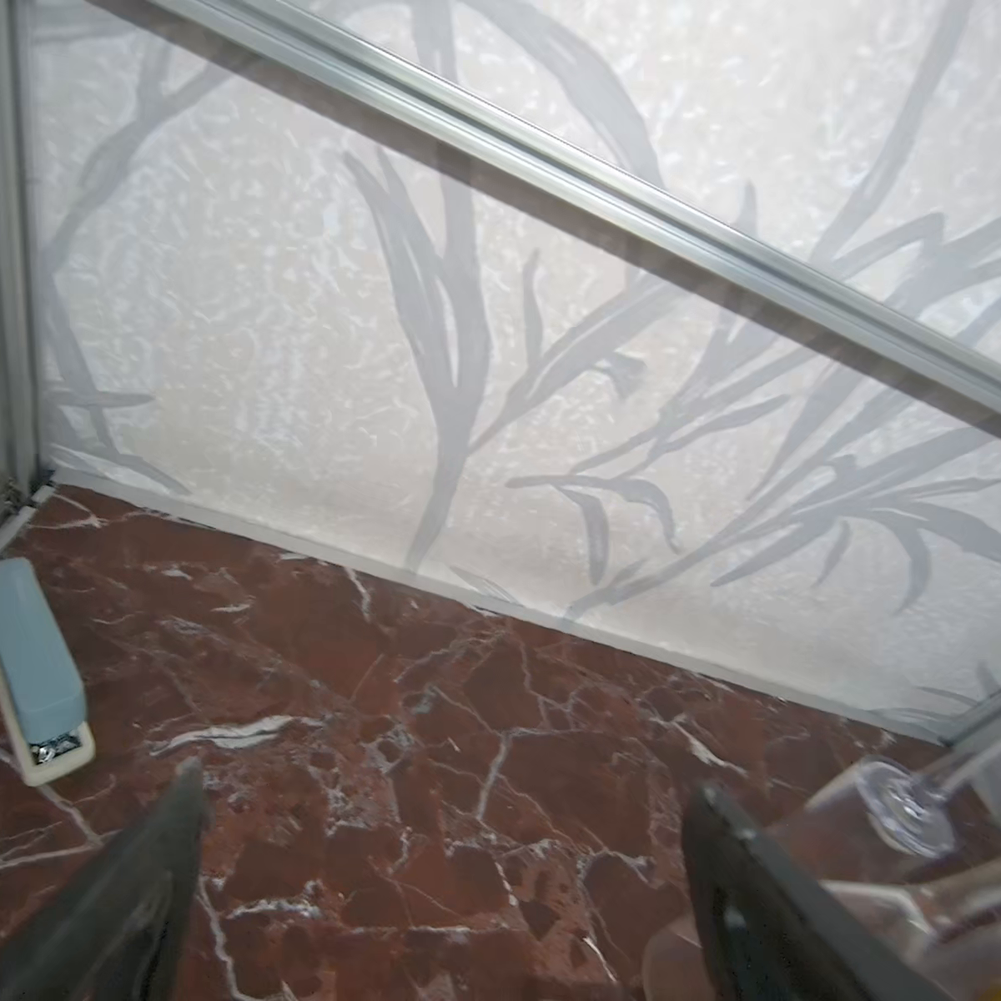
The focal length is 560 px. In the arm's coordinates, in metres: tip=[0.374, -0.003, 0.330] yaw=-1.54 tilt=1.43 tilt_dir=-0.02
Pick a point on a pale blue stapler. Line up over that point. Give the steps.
Pale blue stapler: pixel (32, 671)
Going straight down, the gripper lands: below the image
Error right in the image ≈ -0.165 m
Error up in the image ≈ 0.175 m
Image right, in the arm's axes = (cos(yaw), sin(yaw)) = (cos(-1.54), sin(-1.54)) = (0.031, -1.000)
Image up, in the arm's axes = (-sin(yaw), cos(yaw)) = (1.000, 0.031)
Move = error right × image right + error up × image up = -0.165 × (0.031, -1.000) + 0.175 × (1.000, 0.031) = (0.170, 0.170) m
New position = tip + move = (0.374, -0.003) + (0.170, 0.170) = (0.544, 0.167) m
Length of the move = √(0.170² + 0.170²) = 0.240 m
Lined up before moving (within 0.02 m)? 0.240 ≥ 0.02, so no
